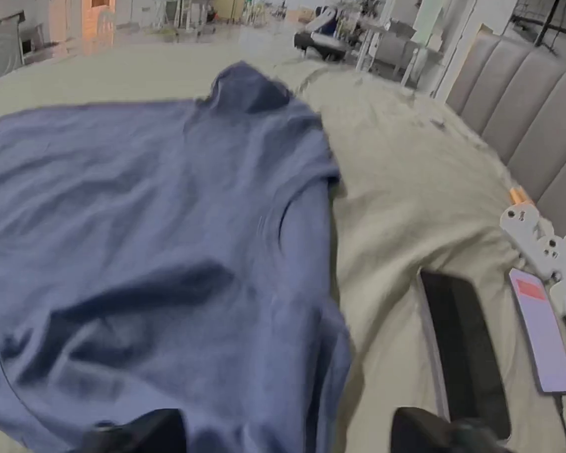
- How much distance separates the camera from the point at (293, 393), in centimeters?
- The range from the camera to the point at (293, 393) is 13 centimetres.
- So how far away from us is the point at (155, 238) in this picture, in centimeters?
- The scene depth at the point at (155, 238) is 22 centimetres.
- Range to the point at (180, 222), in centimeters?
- The picture puts the point at (180, 222) at a depth of 24 centimetres.
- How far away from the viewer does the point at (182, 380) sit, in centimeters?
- In camera coordinates, the point at (182, 380) has a depth of 14 centimetres.
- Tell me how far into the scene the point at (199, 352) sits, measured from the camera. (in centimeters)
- The point at (199, 352) is at a depth of 16 centimetres.
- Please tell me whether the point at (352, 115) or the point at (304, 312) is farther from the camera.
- Depth comparison of the point at (352, 115) and the point at (304, 312): the farther is the point at (352, 115).
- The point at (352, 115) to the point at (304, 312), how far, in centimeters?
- The point at (304, 312) lies at a distance from the point at (352, 115) of about 45 centimetres.
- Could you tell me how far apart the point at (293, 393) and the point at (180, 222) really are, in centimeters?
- Taking depth into account, the point at (293, 393) and the point at (180, 222) are 17 centimetres apart.
